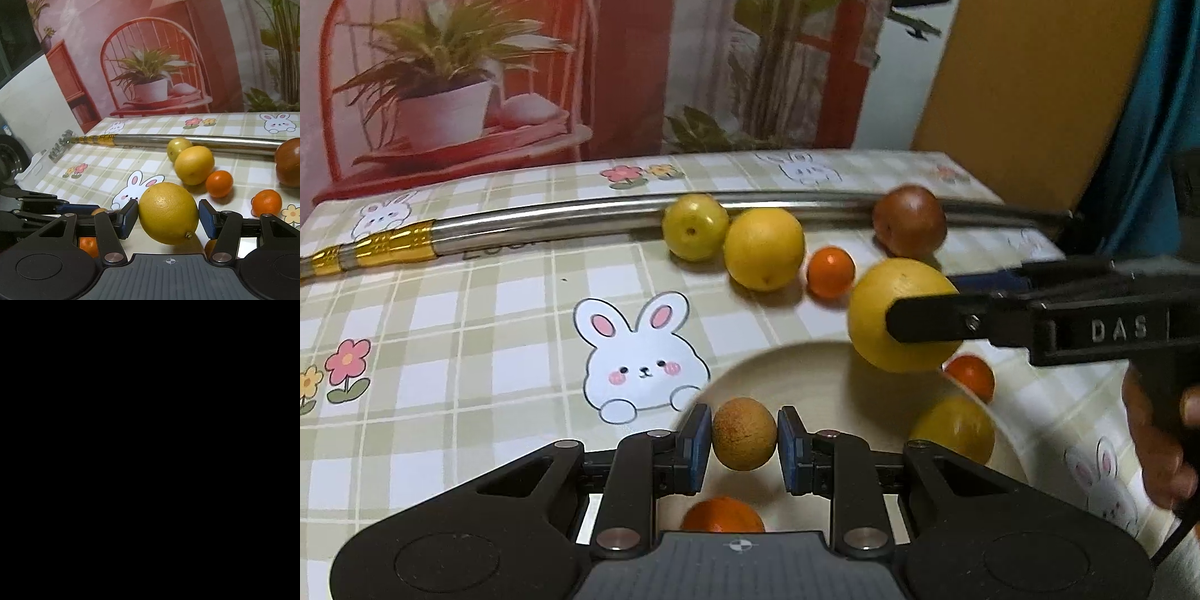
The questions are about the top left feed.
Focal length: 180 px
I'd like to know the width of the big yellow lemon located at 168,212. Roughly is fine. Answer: Close to 5 centimeters.
